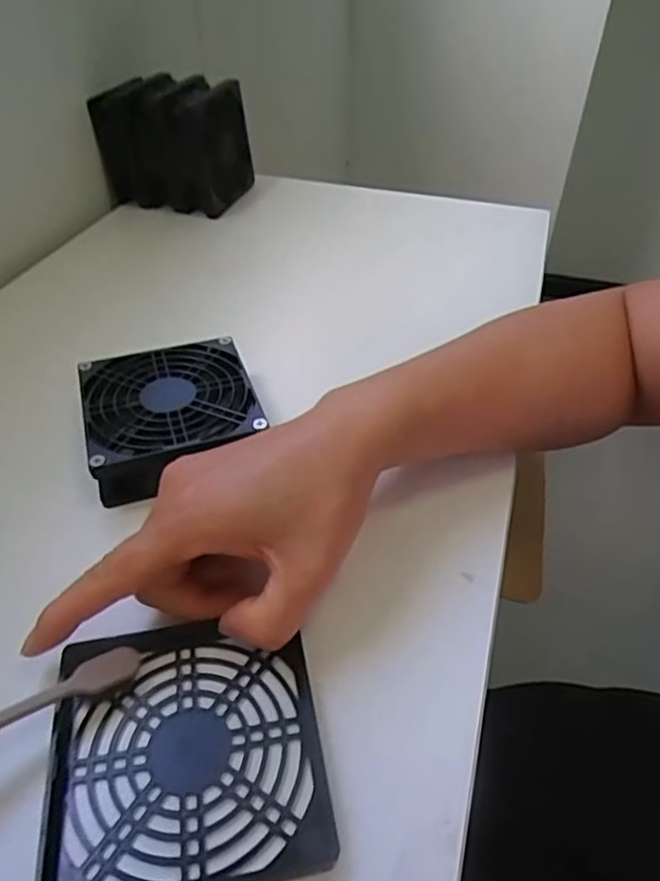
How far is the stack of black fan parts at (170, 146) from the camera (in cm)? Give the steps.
Endpoints: (96, 141), (249, 142)
Real size ≈ 14.4 cm
Size in pixels = √((249 - 96)² + (142 - 141)²) = 153 px
Focal length ≈ 630 px
Depth = focal length × real size / size in pixels = 630 × 14.4 / 153 = 59.3 cm
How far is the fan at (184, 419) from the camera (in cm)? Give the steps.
Endpoints: (85, 448), (263, 410)
Real size ≈ 10.2 cm
Size in pixels = √((263 - 85)² + (448 - 410)²) = 182 px
Depth = focal length × real size / size in pixels = 630 × 10.2 / 182 = 35.3 cm
